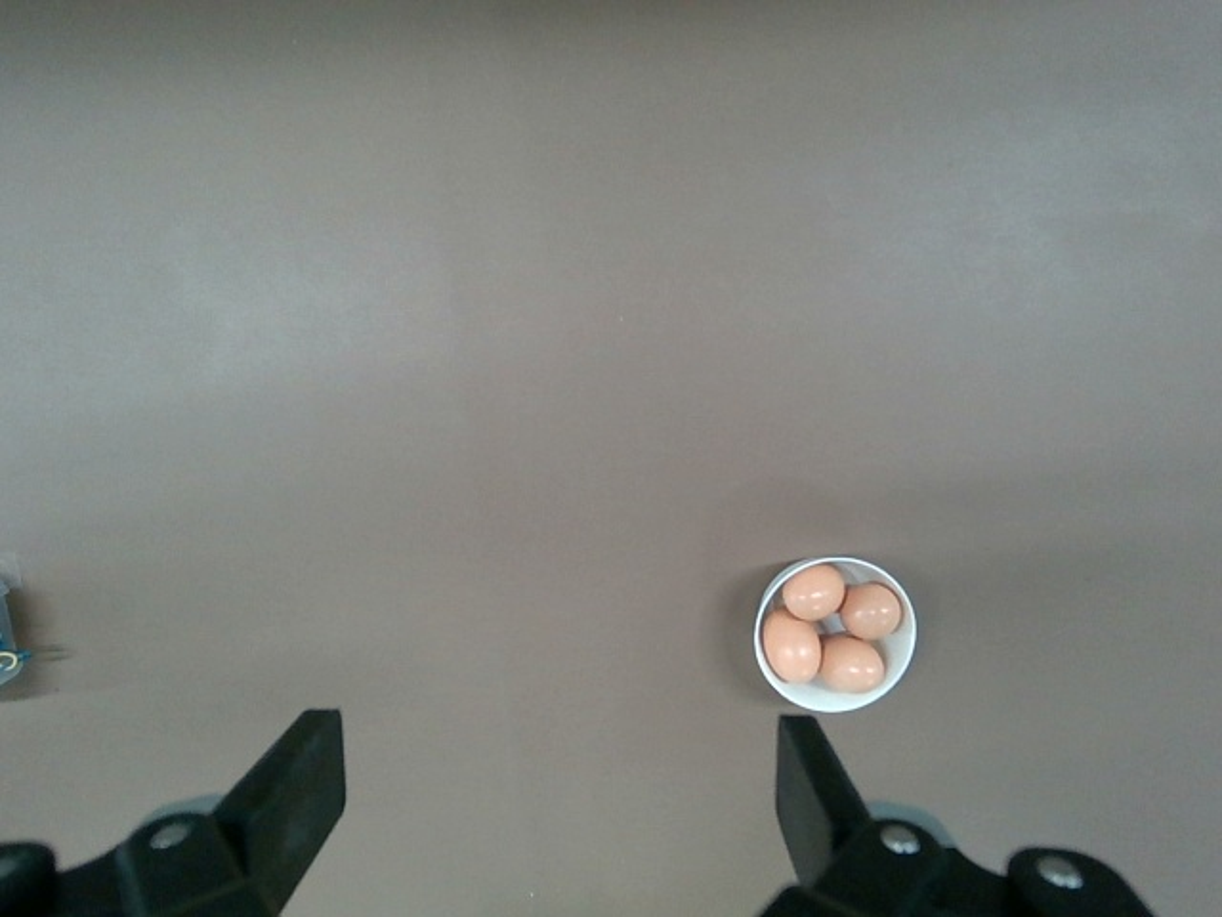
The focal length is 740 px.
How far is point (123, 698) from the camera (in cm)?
60.3
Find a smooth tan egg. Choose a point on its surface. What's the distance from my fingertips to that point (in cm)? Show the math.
Where the fingertips would meet: pixel (566, 730), depth: about 16.4 cm
Smooth tan egg: pixel (791, 640), depth: about 54.1 cm
Forward = object depth - fingertip depth = 54.1 - 16.4 = 37.7 cm
Right of the fingertips: about 14.0 cm
Down from the fingertips: about 7.2 cm
Distance = sqrt(forward^2 + right^2 + down^2) = sqrt(37.7^2 + 14.0^2 + 7.2^2) = 40.9 cm
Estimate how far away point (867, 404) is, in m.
0.562
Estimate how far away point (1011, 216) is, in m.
0.541
